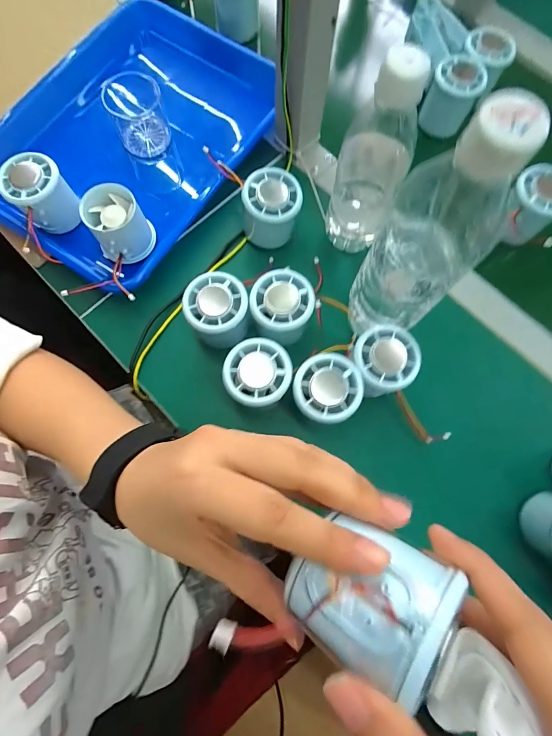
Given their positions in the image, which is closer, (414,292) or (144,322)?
(414,292)

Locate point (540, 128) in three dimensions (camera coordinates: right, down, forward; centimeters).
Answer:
(11.4, -10.3, 15.4)

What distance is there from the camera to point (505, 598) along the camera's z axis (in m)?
0.126

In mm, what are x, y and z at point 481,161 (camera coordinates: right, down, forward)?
(97, -98, 170)

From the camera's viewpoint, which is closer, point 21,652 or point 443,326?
point 21,652

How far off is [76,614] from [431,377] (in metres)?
0.394

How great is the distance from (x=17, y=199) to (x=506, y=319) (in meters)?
0.500

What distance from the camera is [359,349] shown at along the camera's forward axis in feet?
1.006

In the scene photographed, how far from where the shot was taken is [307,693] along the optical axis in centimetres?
40.4

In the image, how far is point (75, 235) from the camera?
39.5 cm

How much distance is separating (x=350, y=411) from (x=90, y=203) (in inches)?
12.33

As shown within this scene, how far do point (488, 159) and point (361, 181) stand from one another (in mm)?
197

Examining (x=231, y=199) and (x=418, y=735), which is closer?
(x=418, y=735)

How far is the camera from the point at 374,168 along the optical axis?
0.335 meters

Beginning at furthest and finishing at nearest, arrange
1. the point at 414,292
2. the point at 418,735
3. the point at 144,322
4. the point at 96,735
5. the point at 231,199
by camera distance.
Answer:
1. the point at 96,735
2. the point at 231,199
3. the point at 144,322
4. the point at 414,292
5. the point at 418,735

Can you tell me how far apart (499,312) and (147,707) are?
677 millimetres

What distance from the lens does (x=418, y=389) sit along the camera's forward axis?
424 mm

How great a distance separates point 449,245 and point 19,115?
48.7 centimetres

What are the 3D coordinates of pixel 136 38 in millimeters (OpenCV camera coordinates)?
(-173, -408, 443)

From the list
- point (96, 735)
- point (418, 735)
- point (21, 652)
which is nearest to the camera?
point (418, 735)

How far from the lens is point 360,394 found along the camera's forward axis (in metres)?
0.297

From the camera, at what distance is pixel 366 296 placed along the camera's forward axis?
0.322 meters

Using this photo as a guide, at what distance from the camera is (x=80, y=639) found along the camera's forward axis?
0.805 ft
